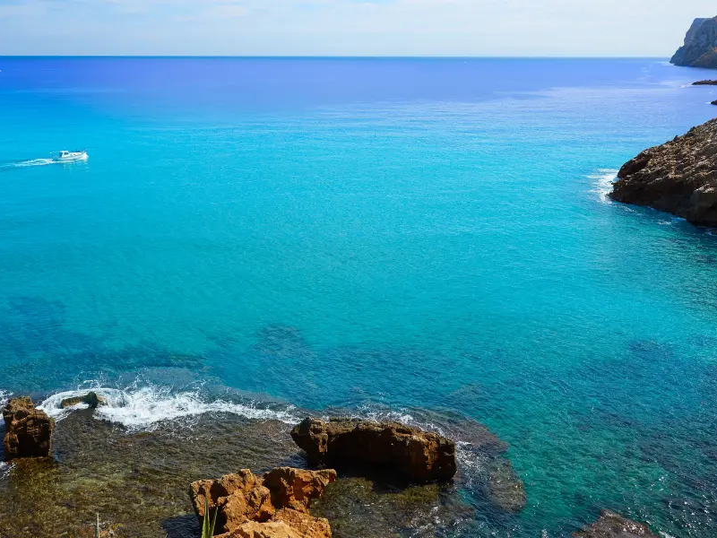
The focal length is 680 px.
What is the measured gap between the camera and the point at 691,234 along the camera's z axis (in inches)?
2386

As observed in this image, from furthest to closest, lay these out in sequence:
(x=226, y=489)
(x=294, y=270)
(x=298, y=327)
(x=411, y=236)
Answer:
1. (x=411, y=236)
2. (x=294, y=270)
3. (x=298, y=327)
4. (x=226, y=489)

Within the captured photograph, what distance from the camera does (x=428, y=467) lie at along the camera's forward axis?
2644 cm

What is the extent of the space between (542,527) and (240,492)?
1100cm

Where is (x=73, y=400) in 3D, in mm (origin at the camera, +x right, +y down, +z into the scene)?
(-13782, 6346, 31711)

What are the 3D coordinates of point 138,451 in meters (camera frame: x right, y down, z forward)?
(-9.41, 7.80, 28.27)

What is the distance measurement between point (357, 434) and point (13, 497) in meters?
13.4

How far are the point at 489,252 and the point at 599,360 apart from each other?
813 inches

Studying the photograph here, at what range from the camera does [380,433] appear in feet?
88.7

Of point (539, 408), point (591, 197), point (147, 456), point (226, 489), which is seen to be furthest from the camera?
point (591, 197)

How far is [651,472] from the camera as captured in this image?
28.3m

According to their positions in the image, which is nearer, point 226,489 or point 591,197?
point 226,489

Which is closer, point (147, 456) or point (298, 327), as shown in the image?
point (147, 456)

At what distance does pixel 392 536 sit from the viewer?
23880 mm

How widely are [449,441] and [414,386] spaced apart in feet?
26.5

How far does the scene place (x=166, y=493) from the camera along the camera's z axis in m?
25.5

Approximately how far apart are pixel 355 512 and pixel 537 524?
6.62 m

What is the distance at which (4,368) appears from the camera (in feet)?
116

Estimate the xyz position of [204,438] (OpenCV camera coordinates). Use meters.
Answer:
(-6.82, 7.54, 29.54)

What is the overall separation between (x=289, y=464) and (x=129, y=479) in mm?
6449

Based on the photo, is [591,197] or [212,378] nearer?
[212,378]

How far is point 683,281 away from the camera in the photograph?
49857 mm

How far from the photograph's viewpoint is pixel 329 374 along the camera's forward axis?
36.0 meters
